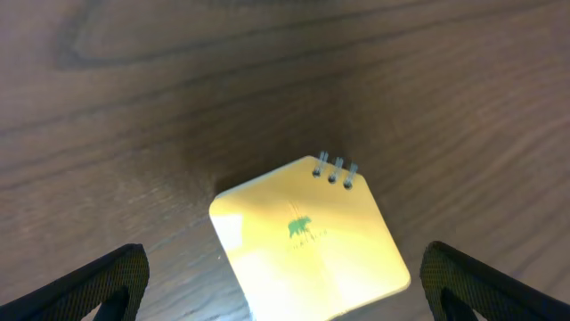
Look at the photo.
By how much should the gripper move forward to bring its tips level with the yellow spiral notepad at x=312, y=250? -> 4.1 cm.
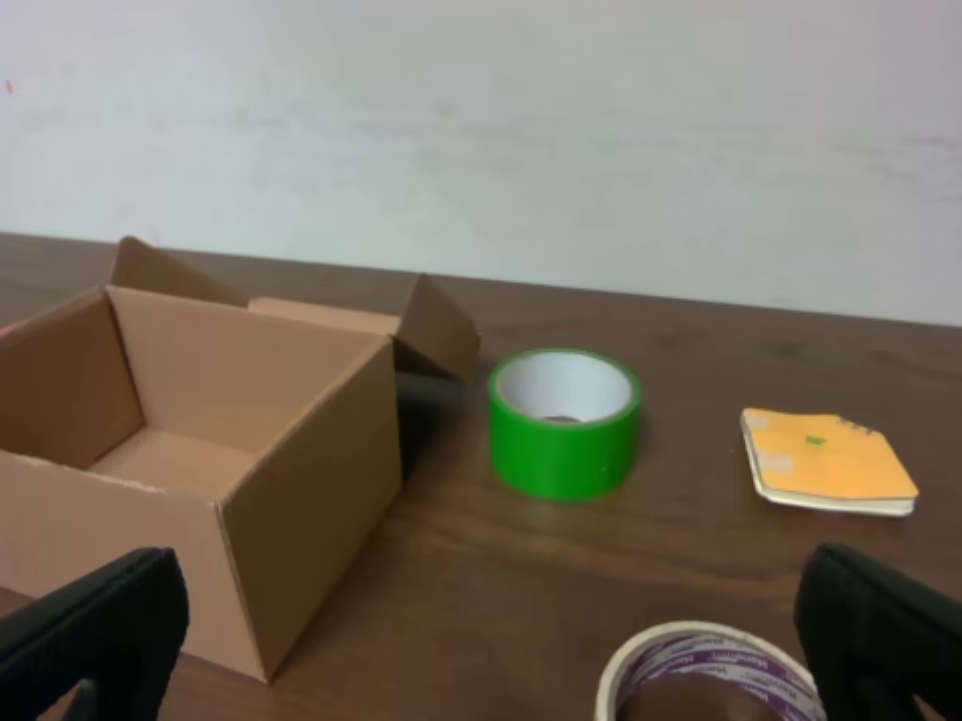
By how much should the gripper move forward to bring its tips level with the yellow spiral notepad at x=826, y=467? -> 23.2 cm.
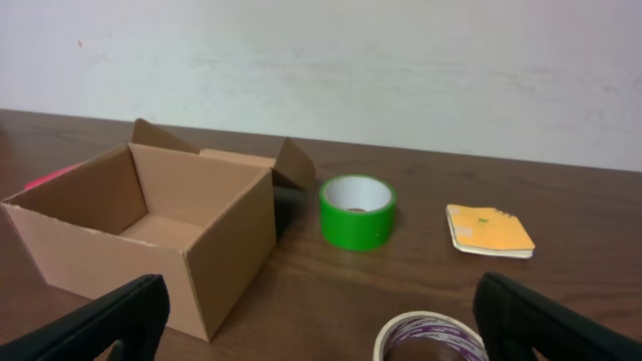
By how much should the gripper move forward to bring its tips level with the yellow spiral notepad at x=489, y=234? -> 23.2 cm.
